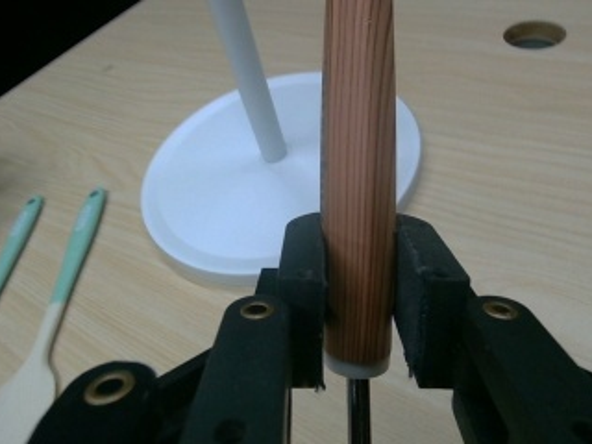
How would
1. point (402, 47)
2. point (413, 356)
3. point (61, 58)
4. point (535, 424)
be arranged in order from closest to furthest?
1. point (535, 424)
2. point (413, 356)
3. point (402, 47)
4. point (61, 58)

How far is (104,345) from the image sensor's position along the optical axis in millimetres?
245

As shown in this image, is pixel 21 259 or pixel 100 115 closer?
pixel 21 259

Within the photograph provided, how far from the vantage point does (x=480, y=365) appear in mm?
61

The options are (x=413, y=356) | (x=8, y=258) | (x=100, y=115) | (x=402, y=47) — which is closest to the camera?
(x=413, y=356)

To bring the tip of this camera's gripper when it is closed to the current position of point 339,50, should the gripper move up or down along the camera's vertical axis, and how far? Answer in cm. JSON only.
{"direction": "up", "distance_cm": 4.1}

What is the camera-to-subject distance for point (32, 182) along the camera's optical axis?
1.229 ft

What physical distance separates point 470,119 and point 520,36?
13.4 cm

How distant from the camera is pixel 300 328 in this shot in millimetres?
73

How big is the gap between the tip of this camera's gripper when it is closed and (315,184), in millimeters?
163

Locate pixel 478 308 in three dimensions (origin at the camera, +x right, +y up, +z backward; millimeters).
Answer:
(32, -15, -68)

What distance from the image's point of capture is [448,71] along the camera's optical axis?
0.332m

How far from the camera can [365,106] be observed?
0.077 metres

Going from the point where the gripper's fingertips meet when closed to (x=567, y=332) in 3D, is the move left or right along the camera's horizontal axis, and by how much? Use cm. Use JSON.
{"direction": "right", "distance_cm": 11.4}

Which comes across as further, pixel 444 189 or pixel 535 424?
pixel 444 189

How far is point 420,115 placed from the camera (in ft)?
0.999

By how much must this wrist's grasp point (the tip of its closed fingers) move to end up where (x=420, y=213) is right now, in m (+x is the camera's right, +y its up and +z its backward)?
(0.062, 0.012, -0.135)

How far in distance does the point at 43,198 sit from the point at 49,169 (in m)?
0.041

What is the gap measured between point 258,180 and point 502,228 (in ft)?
0.532

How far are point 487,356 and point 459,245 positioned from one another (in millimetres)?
181

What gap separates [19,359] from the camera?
25.4 centimetres

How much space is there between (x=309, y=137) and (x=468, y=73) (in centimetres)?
14.7

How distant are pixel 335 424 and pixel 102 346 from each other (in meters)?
0.147

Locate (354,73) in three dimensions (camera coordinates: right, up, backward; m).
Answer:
(0.012, 0.029, -0.079)

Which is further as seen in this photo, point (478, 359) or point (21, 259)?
point (21, 259)

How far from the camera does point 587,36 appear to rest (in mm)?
318

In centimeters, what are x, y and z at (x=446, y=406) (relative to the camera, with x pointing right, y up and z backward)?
(6.9, -8.4, -17.8)
